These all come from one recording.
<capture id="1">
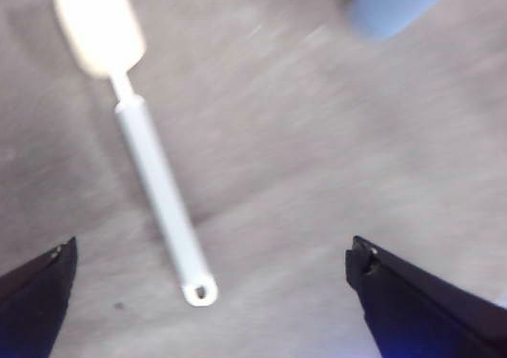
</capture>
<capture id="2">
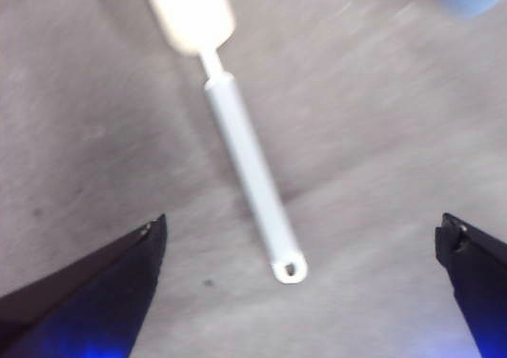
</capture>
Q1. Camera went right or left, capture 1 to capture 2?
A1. left

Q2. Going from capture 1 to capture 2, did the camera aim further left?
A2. yes

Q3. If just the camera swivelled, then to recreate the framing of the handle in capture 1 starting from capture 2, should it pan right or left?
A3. right

